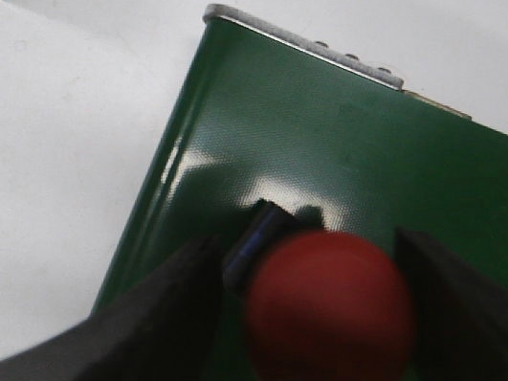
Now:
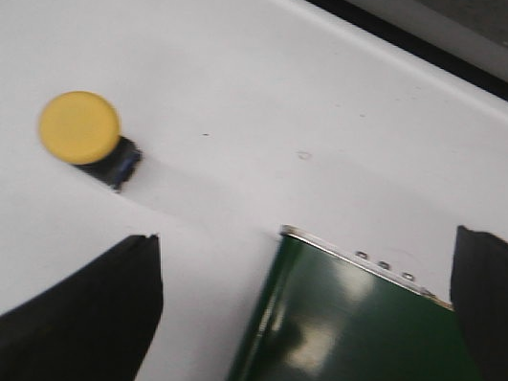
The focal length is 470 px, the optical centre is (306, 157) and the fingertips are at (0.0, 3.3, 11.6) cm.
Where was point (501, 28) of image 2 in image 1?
out of view
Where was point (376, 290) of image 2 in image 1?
[336, 84]
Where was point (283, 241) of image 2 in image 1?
[209, 28]
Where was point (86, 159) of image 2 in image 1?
out of view
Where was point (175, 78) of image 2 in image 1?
out of view
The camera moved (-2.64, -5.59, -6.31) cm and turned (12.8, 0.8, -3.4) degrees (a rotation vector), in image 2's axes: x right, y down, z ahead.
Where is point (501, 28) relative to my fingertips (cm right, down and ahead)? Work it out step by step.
Same point in image 1: out of view, so can't triangulate
Depth ≈ 31.3 cm
Right of the camera ≈ 12.8 cm
Down from the camera ≈ -8.5 cm
Offset = (right, down, depth) - fingertips = (12.8, -8.5, 31.3) - (0.0, 3.3, 11.6) = (12.8, -11.8, 19.7) cm
Between the fingers? no
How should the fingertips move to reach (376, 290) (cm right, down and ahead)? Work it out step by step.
Same point in image 1: (336, 84)
Lens distortion: small
With the camera's turn undone = (336, 84) rotated by (-12.8, -0.8, 3.4) degrees = (330, 191)
Parallax in y = 191 - 290 = -99 px
Pixels from centre = 191 - 157 = 34 px
Depth = (focal length · move down - pixels from centre · move ahead) / parallax = (470 · (-5.59) - 34 · (-6.31)) / (-99) = (-2627.3 - (-214.54)) / (-99) = -2412.76 / (-99) = 24.4 cm
Right of the camera = (x - centre x) · depth / focal length = (376 - 306) · 24.4 / 470 = 3.6 cm
Down from the camera = (y - centre y) · depth / focal length = (290 - 157) · 24.4 / 470 = 6.9 cm
Offset = (right, down, depth) - fingertips = (3.6, 6.9, 24.4) - (0.0, 3.3, 11.6) = (3.6, 3.6, 12.8) cm
Between the fingers? no
